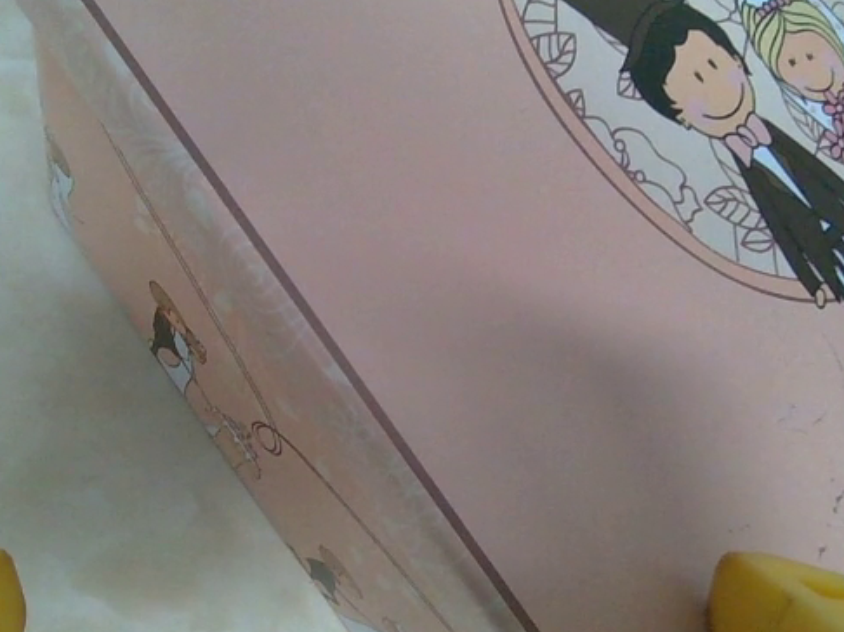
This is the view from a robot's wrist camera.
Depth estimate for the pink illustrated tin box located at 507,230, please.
10.1 centimetres.
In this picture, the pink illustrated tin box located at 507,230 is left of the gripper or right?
Right.
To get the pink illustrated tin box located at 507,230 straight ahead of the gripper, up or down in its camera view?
Up.
